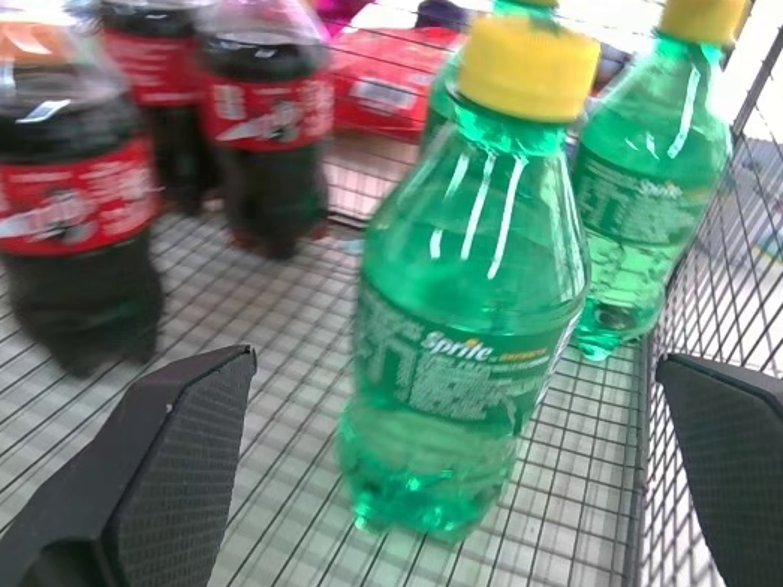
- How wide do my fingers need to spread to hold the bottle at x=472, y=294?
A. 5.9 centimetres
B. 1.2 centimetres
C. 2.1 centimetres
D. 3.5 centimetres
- A.
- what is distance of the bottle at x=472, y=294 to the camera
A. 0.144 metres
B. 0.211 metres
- A.
